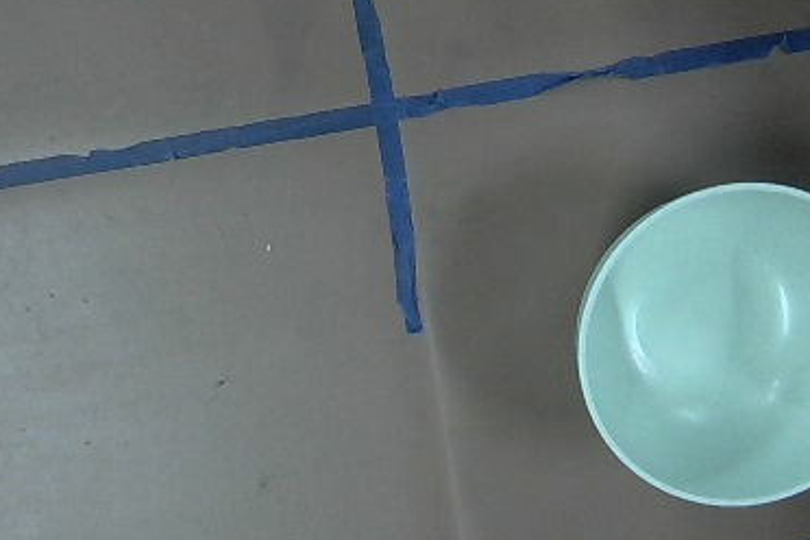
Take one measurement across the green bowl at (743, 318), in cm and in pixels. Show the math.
Physical span ~ 13.5 cm
Opposite edges: (741, 183), (741, 504)
Apparent span = 504 - 183 = 321 px
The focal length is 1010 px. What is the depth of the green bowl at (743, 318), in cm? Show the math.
Depth = focal length * physical span / apparent span = 1010 * 13.5 / 321 = 42.5 cm
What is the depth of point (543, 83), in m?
0.45
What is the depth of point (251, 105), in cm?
44.5
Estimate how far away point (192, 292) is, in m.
0.46
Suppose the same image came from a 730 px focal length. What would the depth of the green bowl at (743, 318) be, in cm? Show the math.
Depth = focal length * physical span / apparent span = 730 * 13.5 / 321 = 30.7 cm
